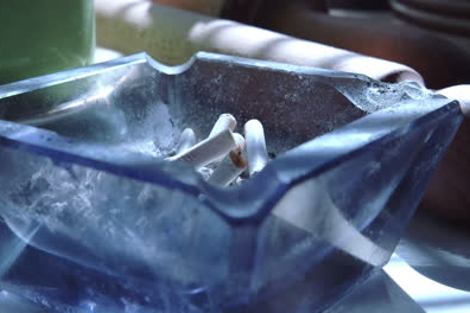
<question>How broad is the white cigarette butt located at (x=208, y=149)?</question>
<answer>8 millimetres</answer>
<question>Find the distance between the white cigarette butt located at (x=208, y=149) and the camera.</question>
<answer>362 millimetres</answer>
